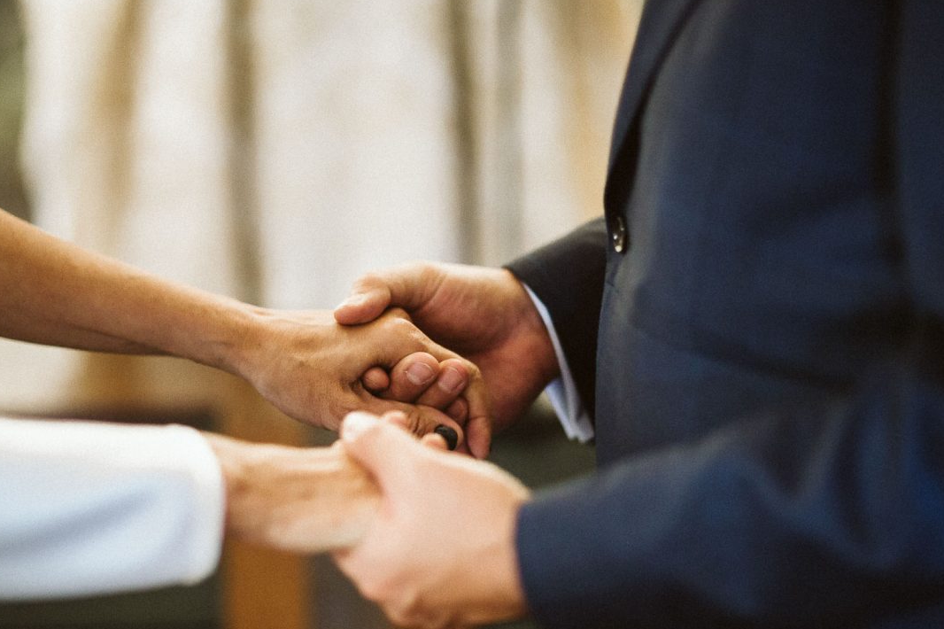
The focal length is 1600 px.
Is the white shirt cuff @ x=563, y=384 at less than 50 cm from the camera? nope
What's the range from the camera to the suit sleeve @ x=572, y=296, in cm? 97.0 cm
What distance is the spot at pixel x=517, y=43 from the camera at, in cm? 121.4 cm
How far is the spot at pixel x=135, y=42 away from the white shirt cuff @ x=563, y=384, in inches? 17.7 in
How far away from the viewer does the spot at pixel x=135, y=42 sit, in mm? 1208 mm
